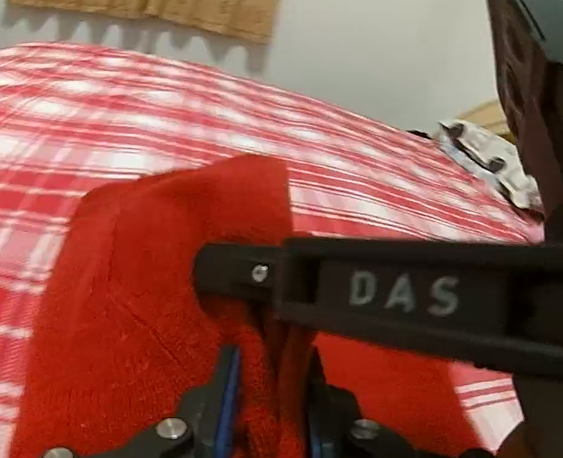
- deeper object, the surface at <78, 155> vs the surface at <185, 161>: the surface at <185, 161>
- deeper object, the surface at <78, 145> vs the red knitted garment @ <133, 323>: the surface at <78, 145>
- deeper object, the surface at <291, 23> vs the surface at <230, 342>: the surface at <291, 23>
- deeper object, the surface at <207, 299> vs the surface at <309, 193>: the surface at <309, 193>
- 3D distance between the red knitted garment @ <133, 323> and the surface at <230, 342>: 3 centimetres
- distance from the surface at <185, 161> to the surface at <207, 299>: 36 centimetres
